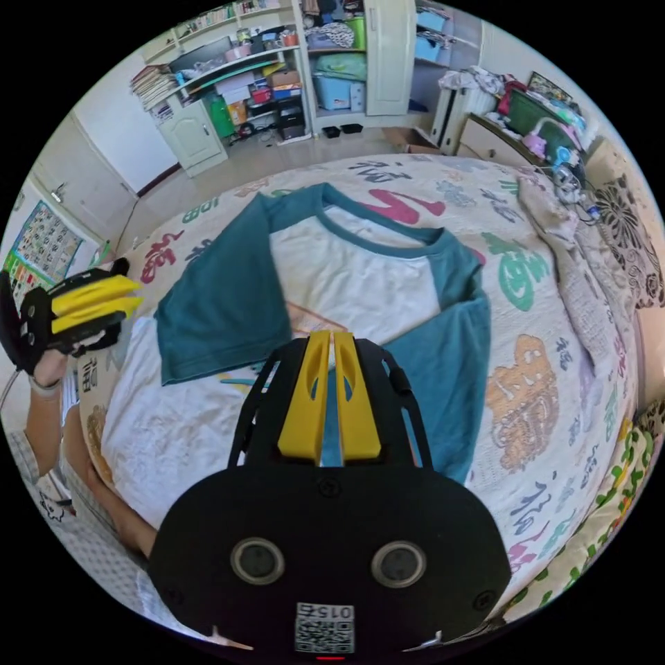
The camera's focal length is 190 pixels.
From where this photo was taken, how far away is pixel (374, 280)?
Estimated at 8.3 in.

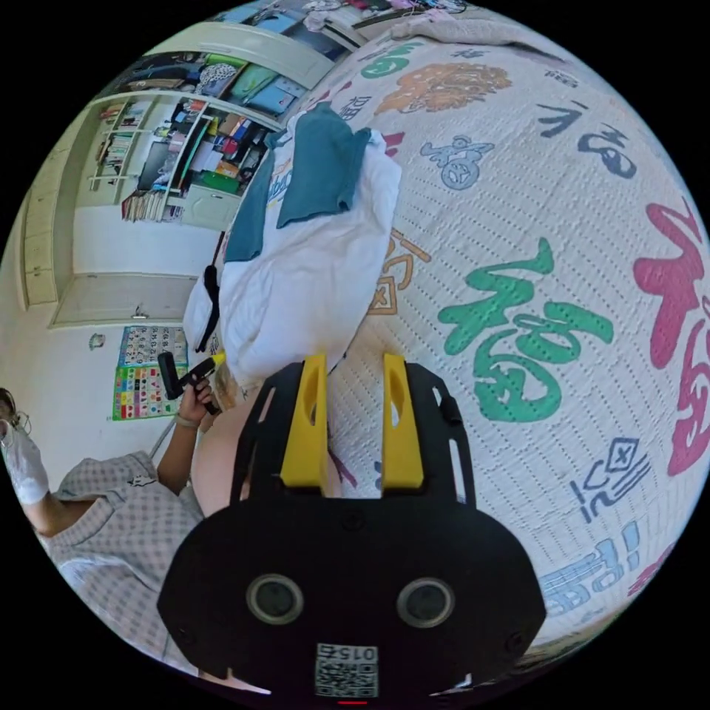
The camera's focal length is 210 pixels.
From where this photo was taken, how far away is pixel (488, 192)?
Estimated at 4.0 in.

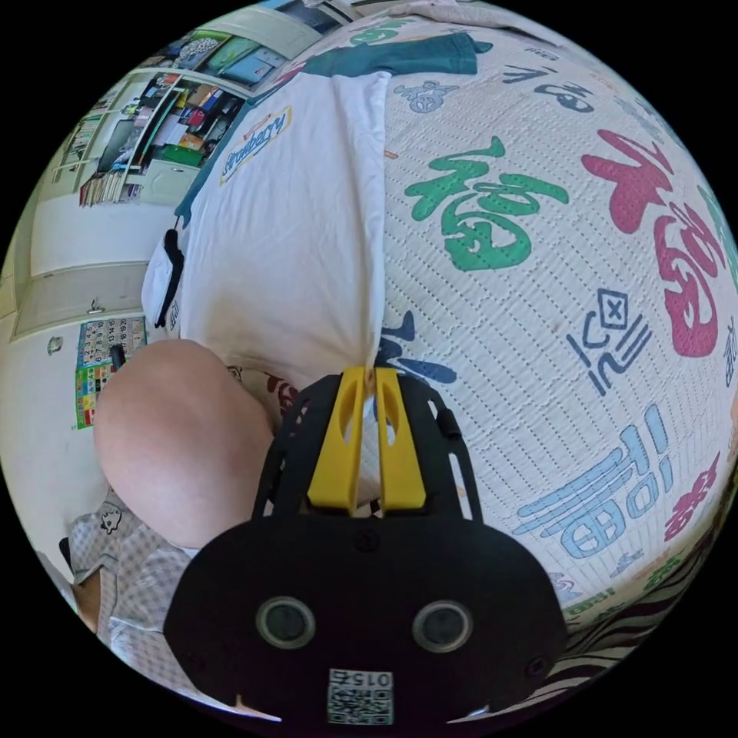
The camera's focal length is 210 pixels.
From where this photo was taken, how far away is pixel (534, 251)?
Estimated at 3.8 in.

